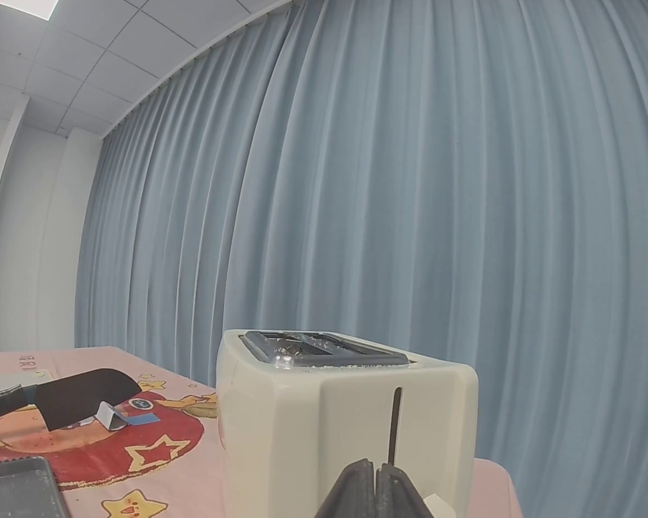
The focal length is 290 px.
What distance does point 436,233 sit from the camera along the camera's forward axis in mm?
869

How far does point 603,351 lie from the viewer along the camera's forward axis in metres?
0.53

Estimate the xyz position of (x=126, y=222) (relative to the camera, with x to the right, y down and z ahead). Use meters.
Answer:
(-1.603, -0.346, 2.178)

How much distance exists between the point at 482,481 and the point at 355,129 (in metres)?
1.18

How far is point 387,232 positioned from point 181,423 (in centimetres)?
79.5

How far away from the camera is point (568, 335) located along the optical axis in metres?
0.60

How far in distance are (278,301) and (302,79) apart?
1059 millimetres

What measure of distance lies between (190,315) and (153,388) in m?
1.00

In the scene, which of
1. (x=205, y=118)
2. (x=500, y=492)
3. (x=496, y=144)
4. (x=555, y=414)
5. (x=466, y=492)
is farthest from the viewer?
(x=205, y=118)

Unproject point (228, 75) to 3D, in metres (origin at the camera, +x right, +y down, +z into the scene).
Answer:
(-0.650, -1.209, 1.757)

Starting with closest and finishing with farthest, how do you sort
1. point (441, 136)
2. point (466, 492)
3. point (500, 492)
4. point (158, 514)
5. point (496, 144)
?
1. point (466, 492)
2. point (158, 514)
3. point (500, 492)
4. point (496, 144)
5. point (441, 136)

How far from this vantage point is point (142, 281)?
1.83 metres

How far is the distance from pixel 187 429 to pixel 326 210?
34.47 inches

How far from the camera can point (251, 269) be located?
1.26m

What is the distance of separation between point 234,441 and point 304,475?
0.161 ft

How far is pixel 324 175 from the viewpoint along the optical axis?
1.12 meters

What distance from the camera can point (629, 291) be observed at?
1.726 feet

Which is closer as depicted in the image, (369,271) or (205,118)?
(369,271)

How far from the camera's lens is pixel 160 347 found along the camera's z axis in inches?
63.63

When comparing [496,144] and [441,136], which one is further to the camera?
[441,136]

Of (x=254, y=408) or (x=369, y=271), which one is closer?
(x=254, y=408)

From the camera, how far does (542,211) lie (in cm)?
71.7

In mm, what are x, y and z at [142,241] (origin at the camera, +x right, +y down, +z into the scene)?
(-1291, -165, 1934)
